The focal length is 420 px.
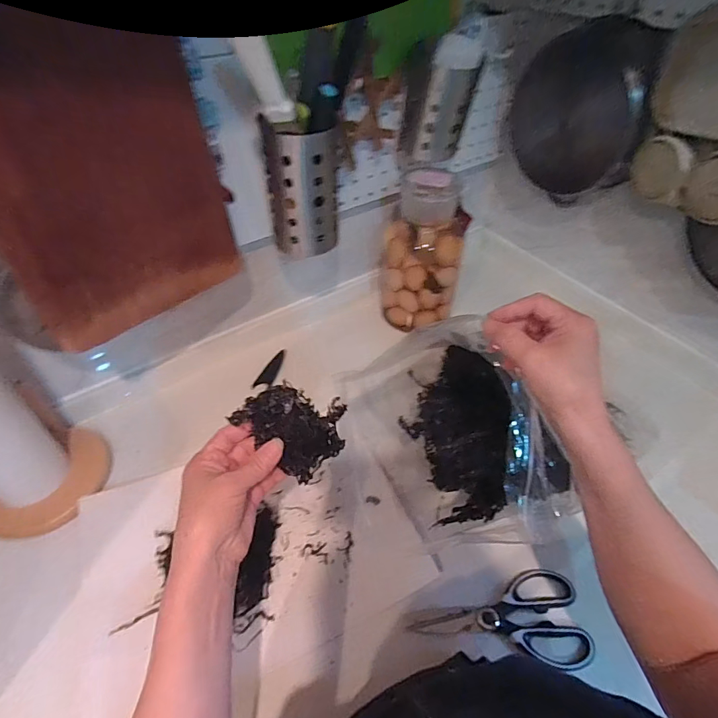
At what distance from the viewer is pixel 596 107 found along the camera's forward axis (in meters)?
0.649

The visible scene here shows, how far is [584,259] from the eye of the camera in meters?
0.855

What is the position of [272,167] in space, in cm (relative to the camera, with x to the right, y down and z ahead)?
(-10.8, -24.0, 52.6)

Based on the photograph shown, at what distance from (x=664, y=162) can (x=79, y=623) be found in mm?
936

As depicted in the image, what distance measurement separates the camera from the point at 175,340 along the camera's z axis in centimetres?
71.1

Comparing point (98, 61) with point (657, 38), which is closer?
point (98, 61)

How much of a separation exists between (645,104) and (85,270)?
2.466ft

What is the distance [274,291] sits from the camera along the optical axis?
774mm

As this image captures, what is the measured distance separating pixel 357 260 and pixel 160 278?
413 mm

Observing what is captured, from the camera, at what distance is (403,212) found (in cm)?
69.9

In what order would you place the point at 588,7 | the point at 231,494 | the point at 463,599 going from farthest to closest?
the point at 588,7, the point at 463,599, the point at 231,494

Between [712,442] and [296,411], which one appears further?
[712,442]

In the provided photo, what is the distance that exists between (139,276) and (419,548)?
0.477m

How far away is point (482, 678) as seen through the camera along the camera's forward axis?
0.300 metres

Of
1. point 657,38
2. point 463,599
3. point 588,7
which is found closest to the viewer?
point 463,599

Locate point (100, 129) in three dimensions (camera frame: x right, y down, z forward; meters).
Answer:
(-0.257, -0.228, 0.416)

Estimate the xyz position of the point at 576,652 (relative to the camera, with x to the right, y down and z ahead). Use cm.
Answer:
(23.4, 31.5, 45.0)

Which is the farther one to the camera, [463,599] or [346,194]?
[346,194]

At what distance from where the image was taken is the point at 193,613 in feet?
0.954

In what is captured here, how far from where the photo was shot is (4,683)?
441 mm

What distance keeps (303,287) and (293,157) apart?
12.19 inches

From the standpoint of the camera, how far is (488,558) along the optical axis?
20.38 inches

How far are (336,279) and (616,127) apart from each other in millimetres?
517
